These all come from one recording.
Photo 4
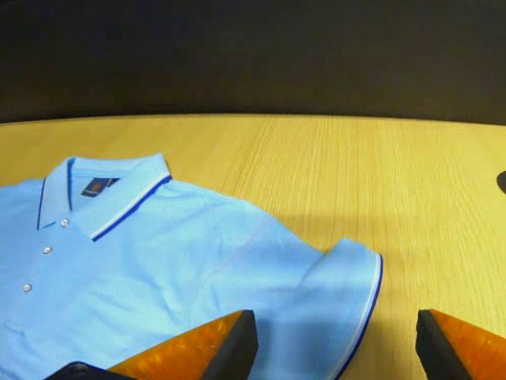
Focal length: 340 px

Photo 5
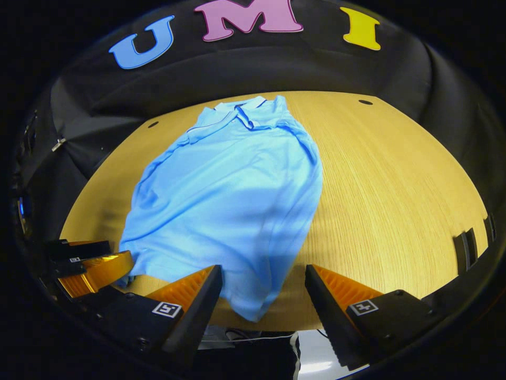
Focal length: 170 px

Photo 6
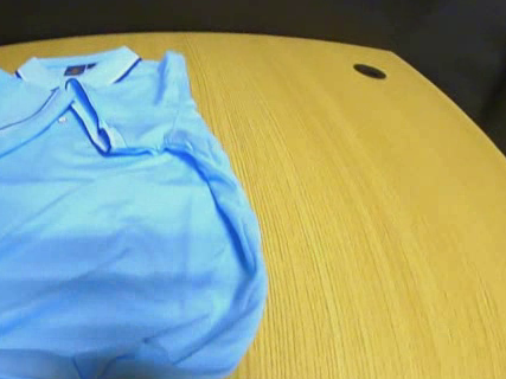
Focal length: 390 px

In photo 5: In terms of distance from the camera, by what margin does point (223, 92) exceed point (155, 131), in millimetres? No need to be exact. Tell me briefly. 82 mm behind.
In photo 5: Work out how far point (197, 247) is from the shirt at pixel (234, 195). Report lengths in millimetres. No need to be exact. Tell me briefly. It's about 86 mm.
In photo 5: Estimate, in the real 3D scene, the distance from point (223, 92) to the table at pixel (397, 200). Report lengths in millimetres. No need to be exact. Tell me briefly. Somewhere around 735 mm.
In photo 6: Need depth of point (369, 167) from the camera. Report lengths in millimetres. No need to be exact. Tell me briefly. Point (369, 167) sits about 382 mm away.
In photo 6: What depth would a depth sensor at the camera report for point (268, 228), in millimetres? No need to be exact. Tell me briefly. I'd say 290 mm.
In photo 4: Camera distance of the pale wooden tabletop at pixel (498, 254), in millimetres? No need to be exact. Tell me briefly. 194 mm, roughly.
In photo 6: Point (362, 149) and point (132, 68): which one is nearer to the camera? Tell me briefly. Point (362, 149), it seems.
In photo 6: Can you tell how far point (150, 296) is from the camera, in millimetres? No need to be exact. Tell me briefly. About 216 mm.
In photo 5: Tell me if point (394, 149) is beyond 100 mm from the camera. yes
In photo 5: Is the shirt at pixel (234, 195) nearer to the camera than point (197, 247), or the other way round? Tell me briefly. I'd say point (197, 247).
